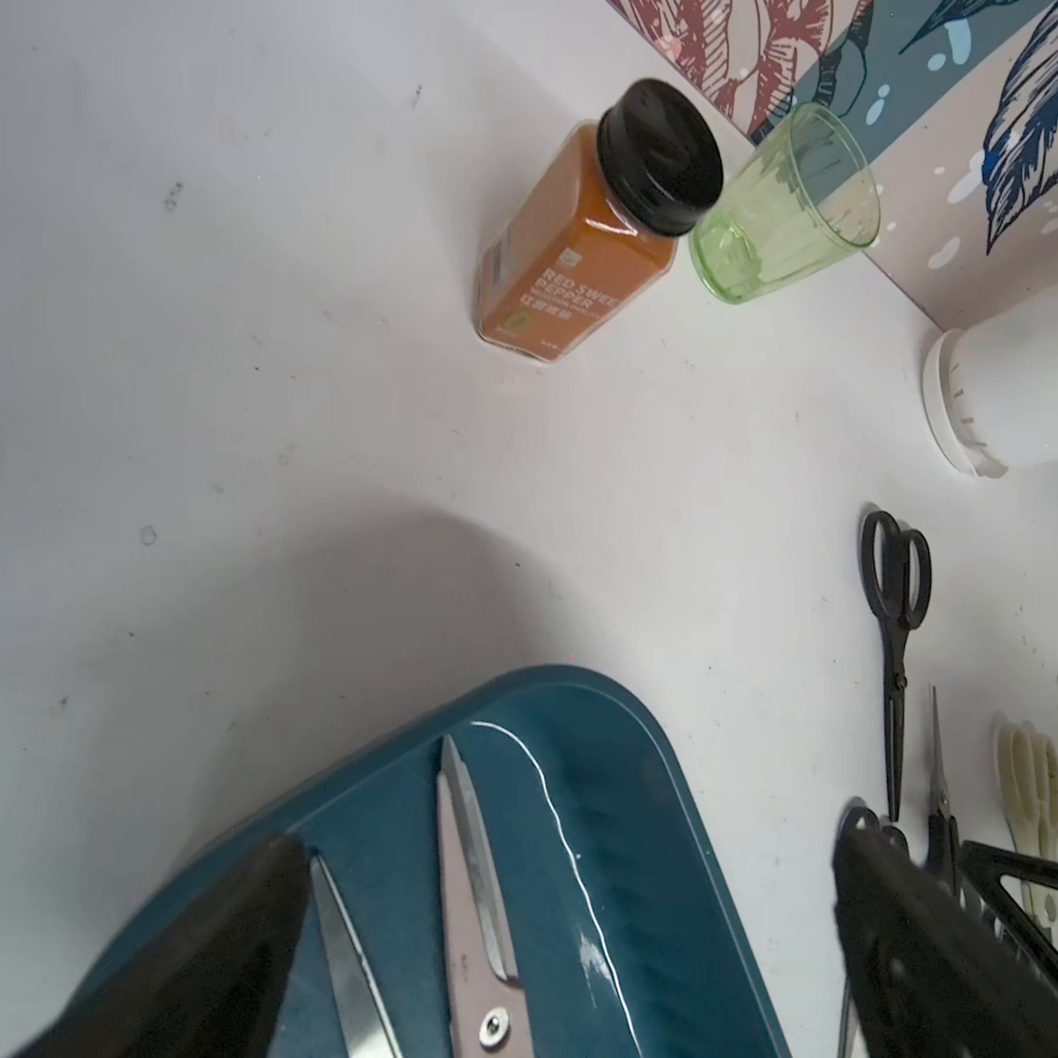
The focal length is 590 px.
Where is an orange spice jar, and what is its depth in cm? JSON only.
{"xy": [632, 182], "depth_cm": 18.4}
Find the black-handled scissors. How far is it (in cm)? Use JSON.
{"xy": [897, 575], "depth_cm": 39.0}
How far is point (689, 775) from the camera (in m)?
0.277
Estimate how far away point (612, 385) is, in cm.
29.8
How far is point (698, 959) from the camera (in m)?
0.203
